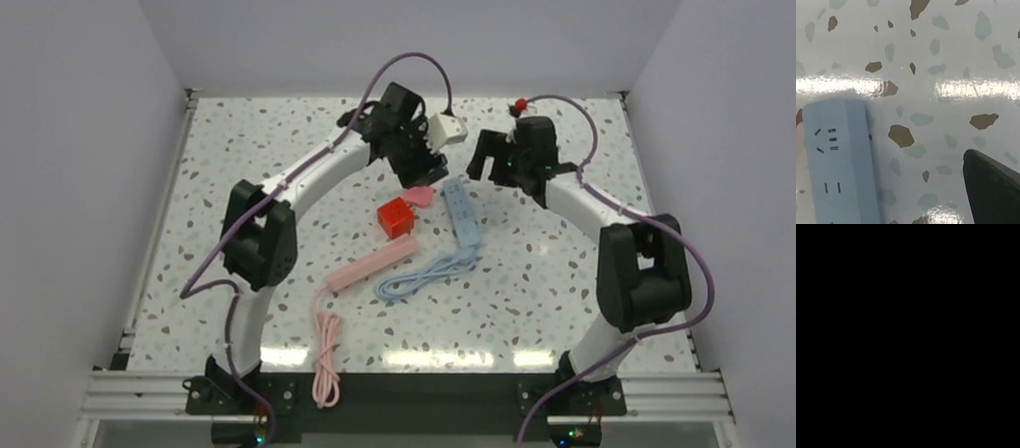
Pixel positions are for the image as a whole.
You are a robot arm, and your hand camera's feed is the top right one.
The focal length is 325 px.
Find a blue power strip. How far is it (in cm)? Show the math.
Position in the image: (848, 204)
Edges: (815, 211), (878, 202)
Span in pixels = √((878 − 815)² + (211 − 202)²) = 64 px
Actual span ≈ 4.8 cm
Depth = focal length × actual span ÷ span in pixels = 325 × 4.8 ÷ 64 = 24.4 cm
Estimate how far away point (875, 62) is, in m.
0.26
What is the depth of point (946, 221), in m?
0.24
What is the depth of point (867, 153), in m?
0.25
